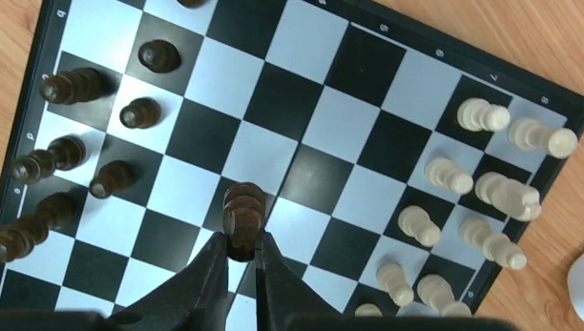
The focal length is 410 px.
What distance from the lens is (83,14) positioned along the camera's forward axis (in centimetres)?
19.2

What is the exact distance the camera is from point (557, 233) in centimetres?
26.5

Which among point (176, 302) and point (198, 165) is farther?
point (198, 165)

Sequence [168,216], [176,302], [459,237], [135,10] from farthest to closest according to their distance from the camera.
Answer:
[459,237], [168,216], [135,10], [176,302]

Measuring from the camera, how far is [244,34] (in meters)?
0.203

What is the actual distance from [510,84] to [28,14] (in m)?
0.252

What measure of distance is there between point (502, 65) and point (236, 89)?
5.38 inches

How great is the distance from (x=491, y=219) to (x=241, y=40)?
16.9 cm

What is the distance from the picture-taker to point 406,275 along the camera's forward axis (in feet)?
0.792

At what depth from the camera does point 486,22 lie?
0.757 feet

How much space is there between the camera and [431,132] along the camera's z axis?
0.735 ft

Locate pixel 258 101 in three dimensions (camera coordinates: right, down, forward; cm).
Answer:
(-1.8, -3.2, 21.1)

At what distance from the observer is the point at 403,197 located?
0.756 feet

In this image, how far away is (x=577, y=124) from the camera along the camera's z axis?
0.232 meters

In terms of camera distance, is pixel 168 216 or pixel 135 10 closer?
pixel 135 10

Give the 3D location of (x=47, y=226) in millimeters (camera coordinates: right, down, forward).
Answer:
(-117, 29, 185)

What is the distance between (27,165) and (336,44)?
15.1cm

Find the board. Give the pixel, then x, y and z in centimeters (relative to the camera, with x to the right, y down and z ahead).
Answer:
[356,84], at (3.2, -4.1, 21.4)
